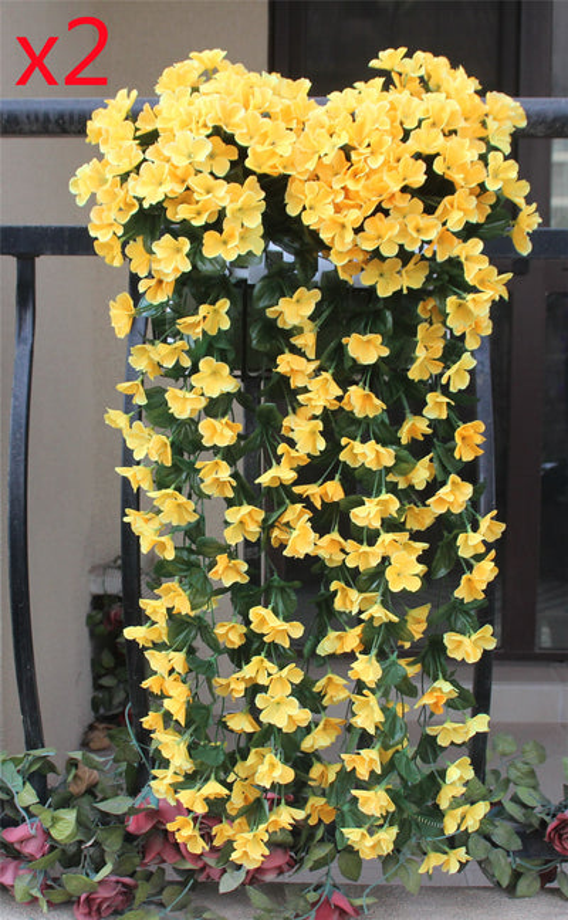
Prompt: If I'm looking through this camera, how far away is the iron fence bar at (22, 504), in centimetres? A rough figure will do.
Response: 138

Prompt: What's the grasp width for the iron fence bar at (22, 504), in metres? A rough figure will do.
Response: 0.02

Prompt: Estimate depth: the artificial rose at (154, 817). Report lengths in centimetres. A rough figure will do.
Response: 134

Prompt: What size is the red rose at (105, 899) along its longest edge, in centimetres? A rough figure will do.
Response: 7

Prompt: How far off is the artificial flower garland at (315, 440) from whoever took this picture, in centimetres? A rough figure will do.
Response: 121

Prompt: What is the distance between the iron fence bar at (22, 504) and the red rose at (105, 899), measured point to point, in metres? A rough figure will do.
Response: 0.40

